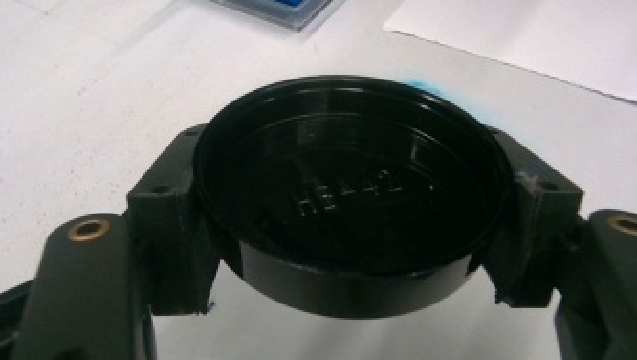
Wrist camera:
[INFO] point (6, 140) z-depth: 19.9 centimetres.
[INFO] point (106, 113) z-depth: 20.1 centimetres.
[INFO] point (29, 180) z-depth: 18.3 centimetres.
